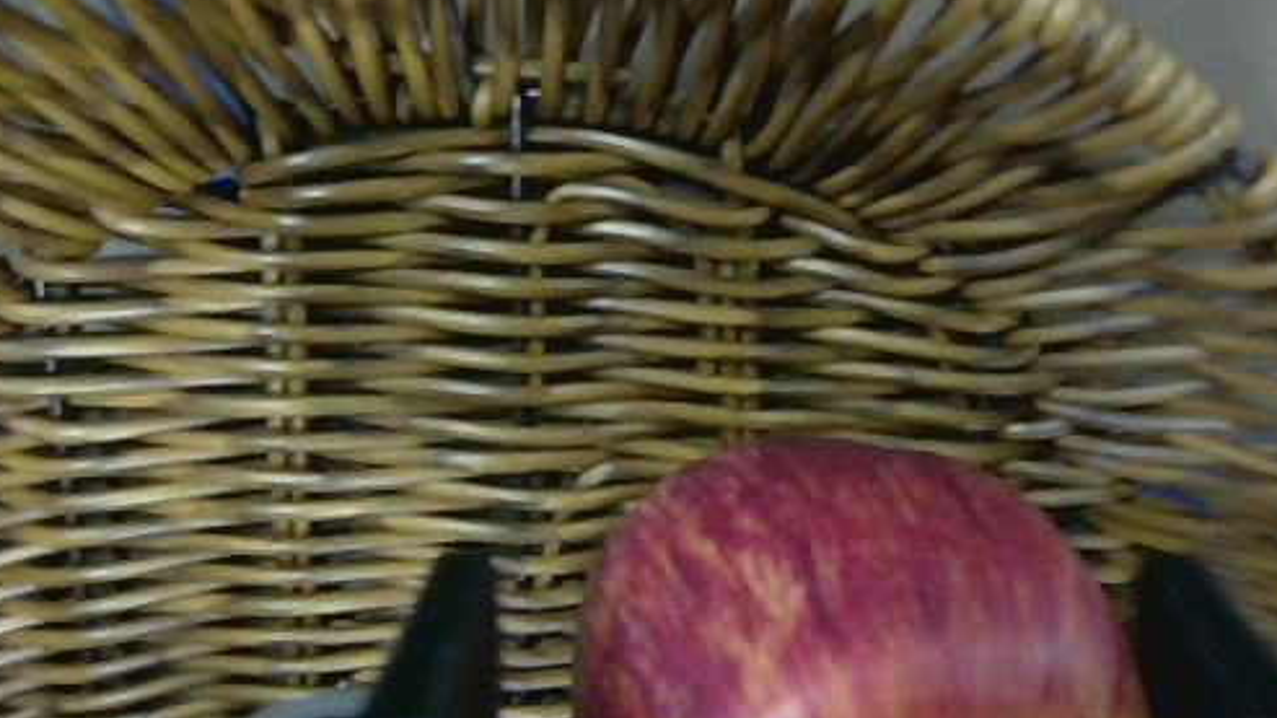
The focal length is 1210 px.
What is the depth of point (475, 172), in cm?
16.3
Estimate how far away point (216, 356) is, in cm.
17.2
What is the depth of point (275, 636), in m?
0.179
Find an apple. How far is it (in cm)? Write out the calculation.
Location: (837, 633)
Endpoints: (578, 633), (1122, 633)
Size in pixels = 1122 - 578 = 544 px
Real size ~ 5.9 cm
Distance from the camera = focal length * real size / size in pixels = 1210 * 5.9 / 544 = 13.1 cm
